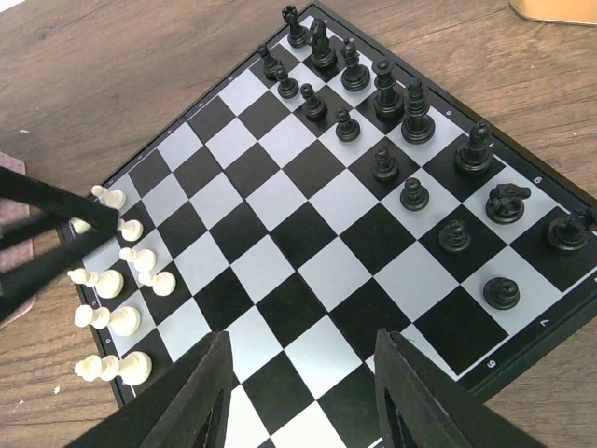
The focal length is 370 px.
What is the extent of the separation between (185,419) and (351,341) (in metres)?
0.14

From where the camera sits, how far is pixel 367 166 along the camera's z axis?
224mm

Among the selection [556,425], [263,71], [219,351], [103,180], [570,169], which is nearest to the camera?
[219,351]

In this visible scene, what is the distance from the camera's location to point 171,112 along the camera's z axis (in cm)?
32.4

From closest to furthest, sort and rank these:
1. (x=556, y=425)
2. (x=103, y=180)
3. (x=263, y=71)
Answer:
(x=556, y=425) → (x=263, y=71) → (x=103, y=180)

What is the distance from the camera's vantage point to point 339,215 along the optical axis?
220mm

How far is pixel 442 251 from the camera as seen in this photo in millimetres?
194

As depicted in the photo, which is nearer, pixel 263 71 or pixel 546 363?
pixel 546 363

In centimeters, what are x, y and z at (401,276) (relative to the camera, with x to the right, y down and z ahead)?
(5.7, 2.9, 19.7)

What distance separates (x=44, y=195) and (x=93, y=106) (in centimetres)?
27.5

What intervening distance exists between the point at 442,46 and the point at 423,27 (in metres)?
0.02

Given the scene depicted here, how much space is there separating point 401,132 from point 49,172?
13.09 inches

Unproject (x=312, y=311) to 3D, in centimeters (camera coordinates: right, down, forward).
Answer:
(0.9, 4.9, 20.6)

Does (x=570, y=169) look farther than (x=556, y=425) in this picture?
Yes

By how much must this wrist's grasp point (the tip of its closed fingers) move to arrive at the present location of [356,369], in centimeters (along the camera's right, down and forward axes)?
(3.0, 4.1, 9.3)

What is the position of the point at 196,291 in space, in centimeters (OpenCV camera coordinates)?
(-6.5, 4.4, 23.4)

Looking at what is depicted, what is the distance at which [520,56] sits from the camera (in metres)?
0.23

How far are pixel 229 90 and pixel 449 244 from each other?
0.20m

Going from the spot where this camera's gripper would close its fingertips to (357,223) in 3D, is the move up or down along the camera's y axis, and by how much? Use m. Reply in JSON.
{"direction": "up", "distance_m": 0.035}

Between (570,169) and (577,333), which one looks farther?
(570,169)

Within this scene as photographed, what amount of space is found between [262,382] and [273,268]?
65mm

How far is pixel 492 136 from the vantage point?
0.676 ft

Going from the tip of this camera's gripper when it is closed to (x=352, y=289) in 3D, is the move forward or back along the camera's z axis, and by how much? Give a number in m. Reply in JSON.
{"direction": "forward", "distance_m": 0.108}

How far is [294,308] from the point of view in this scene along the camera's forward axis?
0.689ft

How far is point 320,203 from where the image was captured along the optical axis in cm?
22.7

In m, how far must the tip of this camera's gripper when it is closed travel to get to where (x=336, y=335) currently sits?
0.11

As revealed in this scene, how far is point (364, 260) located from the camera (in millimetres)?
206
